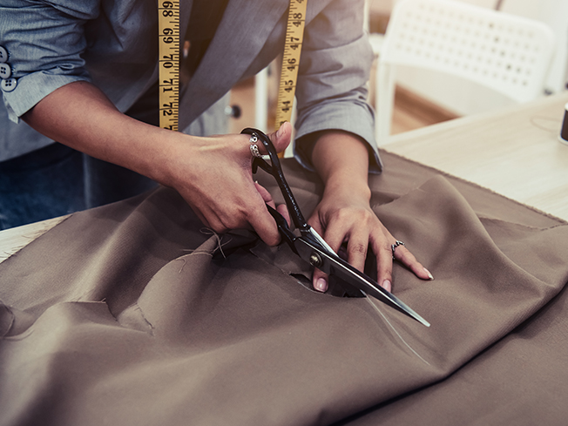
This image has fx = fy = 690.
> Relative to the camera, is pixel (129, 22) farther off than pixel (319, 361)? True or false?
True
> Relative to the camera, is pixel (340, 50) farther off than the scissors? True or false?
True
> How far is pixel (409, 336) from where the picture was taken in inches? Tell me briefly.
Pixel (409, 336) is at a depth of 20.6 inches.
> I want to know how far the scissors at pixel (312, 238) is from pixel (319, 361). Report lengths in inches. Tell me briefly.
The distance from the scissors at pixel (312, 238) to pixel (319, 361) is 5.3 inches.
